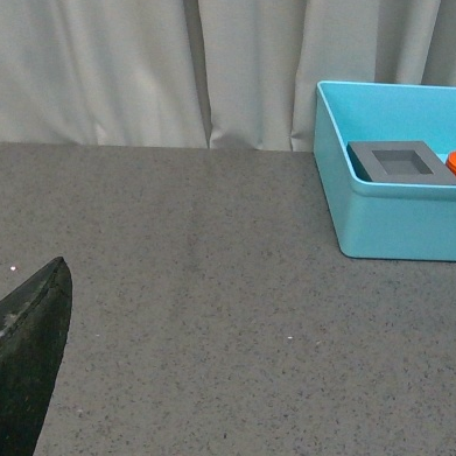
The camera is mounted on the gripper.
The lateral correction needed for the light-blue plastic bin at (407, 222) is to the right.
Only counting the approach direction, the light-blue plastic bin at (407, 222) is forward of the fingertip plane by 29.3 centimeters.
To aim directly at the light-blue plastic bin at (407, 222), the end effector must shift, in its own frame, down.
